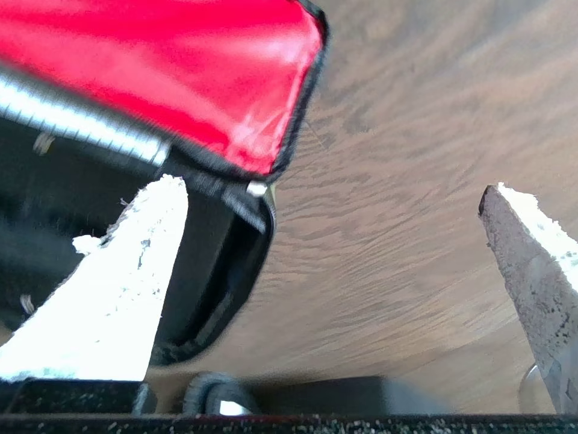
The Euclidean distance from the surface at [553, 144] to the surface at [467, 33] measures 16.4 cm.
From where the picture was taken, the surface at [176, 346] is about 34.2 cm away.
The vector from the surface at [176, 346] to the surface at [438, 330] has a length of 39.4 cm.
